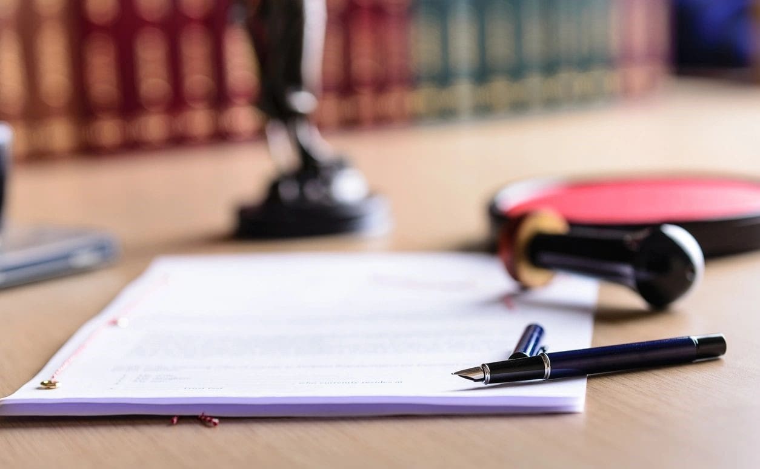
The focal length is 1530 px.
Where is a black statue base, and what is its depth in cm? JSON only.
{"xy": [316, 206], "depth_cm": 98.0}
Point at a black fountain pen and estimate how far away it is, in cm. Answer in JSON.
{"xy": [600, 359], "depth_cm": 64.1}
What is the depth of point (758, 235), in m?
0.838
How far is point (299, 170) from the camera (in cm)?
99.9
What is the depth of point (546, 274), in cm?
78.7
